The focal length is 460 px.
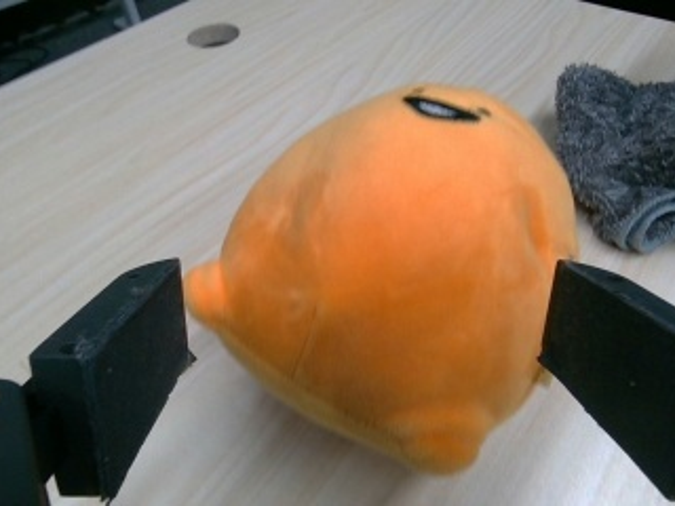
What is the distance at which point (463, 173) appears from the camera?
4.12 inches

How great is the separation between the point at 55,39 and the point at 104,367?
92.79 inches

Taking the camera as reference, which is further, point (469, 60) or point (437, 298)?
point (469, 60)

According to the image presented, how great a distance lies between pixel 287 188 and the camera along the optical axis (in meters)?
0.126

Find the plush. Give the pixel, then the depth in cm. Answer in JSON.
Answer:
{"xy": [384, 262], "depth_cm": 10.2}

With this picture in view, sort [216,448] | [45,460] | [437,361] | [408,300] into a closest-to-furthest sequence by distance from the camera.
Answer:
1. [45,460]
2. [408,300]
3. [437,361]
4. [216,448]

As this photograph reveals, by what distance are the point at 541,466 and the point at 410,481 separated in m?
0.052

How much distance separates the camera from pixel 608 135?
10.29 inches

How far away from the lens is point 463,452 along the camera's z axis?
131mm

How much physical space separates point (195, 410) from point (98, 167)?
19.6cm

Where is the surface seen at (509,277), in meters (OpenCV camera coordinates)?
(0.047, 0.007, 0.125)

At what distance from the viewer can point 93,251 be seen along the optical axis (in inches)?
10.23

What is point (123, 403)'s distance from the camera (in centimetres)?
7.1

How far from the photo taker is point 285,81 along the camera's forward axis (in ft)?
1.207

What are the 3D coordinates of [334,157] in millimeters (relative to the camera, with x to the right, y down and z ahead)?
(-1, -24, 114)

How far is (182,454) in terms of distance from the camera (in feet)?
0.617

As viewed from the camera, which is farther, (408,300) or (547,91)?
(547,91)

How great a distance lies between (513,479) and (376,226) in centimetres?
13.4
